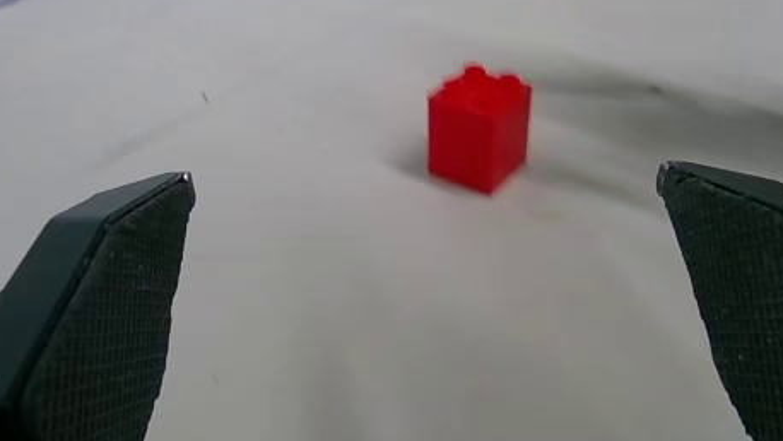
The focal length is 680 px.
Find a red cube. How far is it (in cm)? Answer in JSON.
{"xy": [481, 127], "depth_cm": 24.6}
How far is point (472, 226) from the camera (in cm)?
24.2
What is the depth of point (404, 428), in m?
0.172
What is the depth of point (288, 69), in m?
0.368
